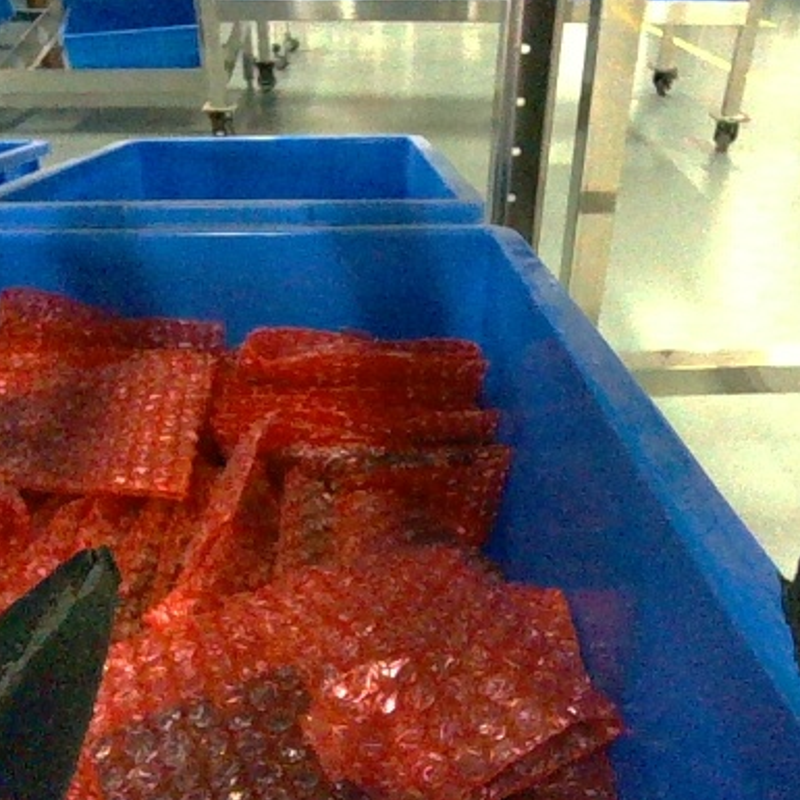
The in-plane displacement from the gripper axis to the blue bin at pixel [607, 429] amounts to 6.4cm right and 7.5cm down.
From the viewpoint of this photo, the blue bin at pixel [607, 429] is 26.3cm away.
